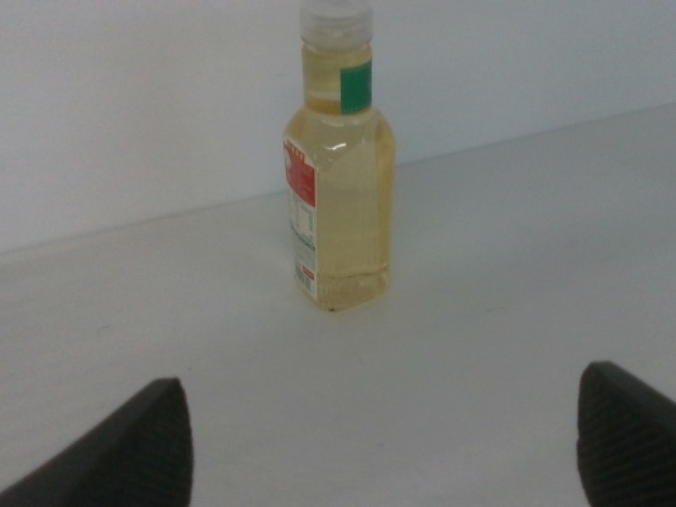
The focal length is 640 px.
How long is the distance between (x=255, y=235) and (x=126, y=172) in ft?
0.375

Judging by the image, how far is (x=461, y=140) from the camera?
622 mm

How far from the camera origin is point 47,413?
15.63 inches

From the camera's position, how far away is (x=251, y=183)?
1.827ft

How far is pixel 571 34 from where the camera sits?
610 mm

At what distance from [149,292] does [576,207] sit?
382 millimetres

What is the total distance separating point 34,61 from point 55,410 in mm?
233

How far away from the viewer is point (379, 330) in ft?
1.500

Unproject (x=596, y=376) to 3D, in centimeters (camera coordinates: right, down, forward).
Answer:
(4.5, 2.1, 10.9)

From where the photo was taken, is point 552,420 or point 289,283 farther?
point 289,283

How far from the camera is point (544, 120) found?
0.652 meters

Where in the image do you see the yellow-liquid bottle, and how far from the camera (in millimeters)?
(338, 168), 386 millimeters

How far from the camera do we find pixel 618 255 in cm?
52.5

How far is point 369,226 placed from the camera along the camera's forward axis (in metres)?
0.419

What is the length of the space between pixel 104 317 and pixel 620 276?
0.396 m

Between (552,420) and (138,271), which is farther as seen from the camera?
(138,271)

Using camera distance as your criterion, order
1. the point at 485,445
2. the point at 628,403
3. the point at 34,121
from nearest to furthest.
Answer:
the point at 628,403 → the point at 485,445 → the point at 34,121

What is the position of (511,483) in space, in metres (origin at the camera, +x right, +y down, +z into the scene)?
(0.097, 0.129, 0.354)
